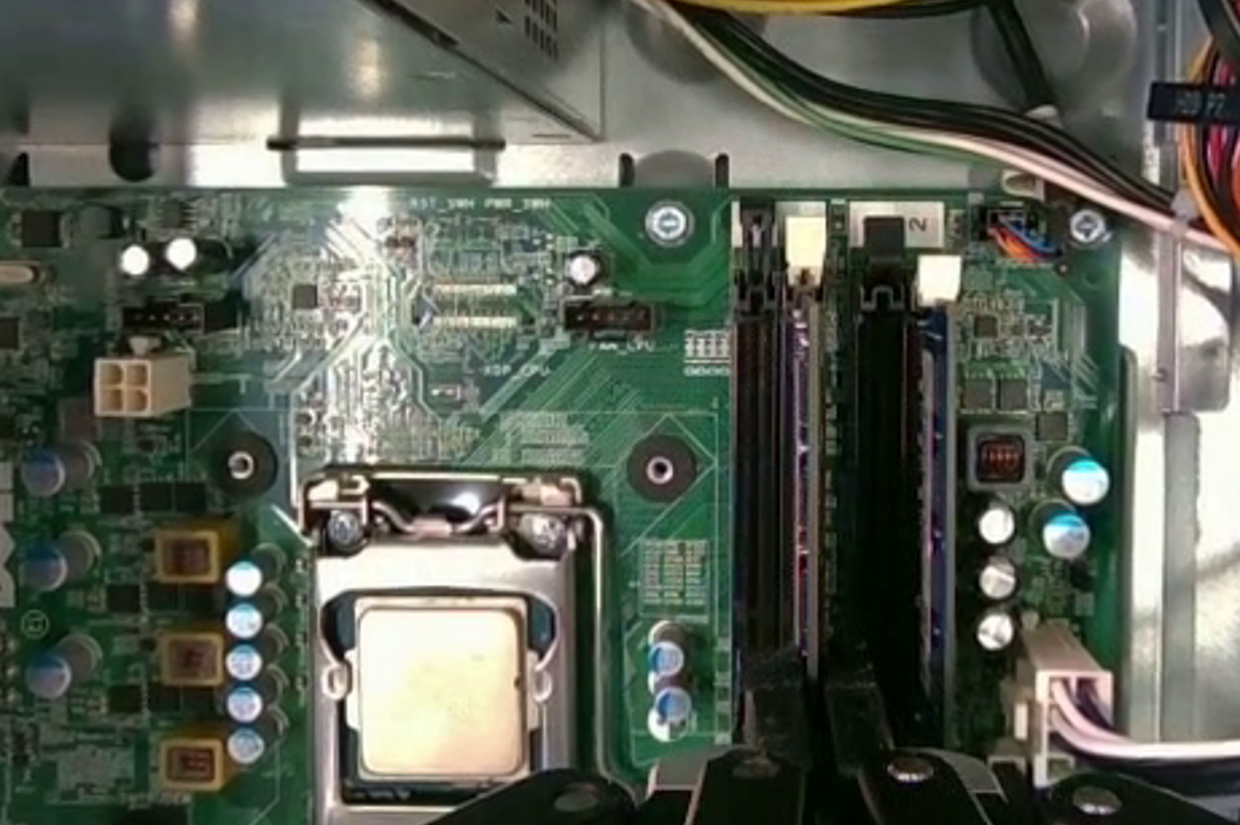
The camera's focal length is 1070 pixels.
Operator: Let me know the depth of the processor socket located at (437,708). Use centimeters.
Robot: 18 cm
Operator: With the gripper opened to 7 cm, will the processor socket located at (437,708) fit between the fingers?
Robot: yes
Operator: What's the camera depth reading for the green motherboard, in centimeters?
Robot: 19 cm
